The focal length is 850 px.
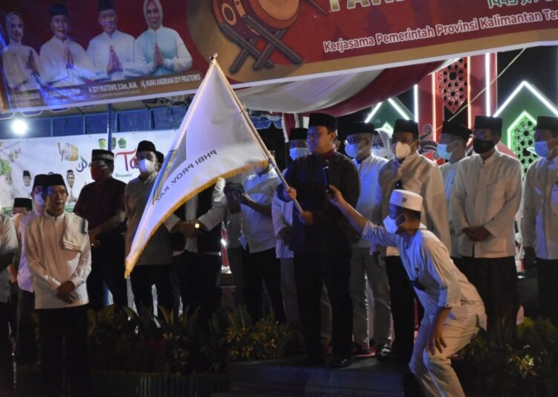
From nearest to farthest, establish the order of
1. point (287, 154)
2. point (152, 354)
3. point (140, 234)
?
point (140, 234) → point (152, 354) → point (287, 154)

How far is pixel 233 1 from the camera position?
984 centimetres

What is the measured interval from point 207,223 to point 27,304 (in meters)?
2.25

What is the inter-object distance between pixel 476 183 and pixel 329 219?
1536 mm

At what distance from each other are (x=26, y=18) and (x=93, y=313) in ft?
15.7

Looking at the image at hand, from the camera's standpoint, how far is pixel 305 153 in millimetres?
8961

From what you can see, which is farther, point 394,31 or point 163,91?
point 163,91

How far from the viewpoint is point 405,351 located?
288 inches

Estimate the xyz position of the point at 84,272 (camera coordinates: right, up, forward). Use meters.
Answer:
(-1.81, -0.69, 7.91)

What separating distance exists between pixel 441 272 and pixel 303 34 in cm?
406

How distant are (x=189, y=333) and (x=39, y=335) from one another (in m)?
1.40

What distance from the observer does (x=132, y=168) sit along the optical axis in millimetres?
13789

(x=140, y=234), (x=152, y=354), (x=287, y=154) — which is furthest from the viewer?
(x=287, y=154)

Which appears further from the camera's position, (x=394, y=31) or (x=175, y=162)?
(x=394, y=31)

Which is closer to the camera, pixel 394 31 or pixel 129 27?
pixel 394 31

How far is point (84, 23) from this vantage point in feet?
36.4

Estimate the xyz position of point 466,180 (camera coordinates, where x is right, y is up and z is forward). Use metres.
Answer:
(1.76, 0.17, 8.01)

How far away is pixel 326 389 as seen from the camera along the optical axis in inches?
285

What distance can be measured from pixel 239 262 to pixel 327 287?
1.99m

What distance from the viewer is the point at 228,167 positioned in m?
7.23

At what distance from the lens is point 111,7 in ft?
35.5

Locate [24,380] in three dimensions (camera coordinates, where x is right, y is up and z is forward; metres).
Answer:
(-2.60, -1.86, 8.70)

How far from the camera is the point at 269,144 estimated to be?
9.49 meters
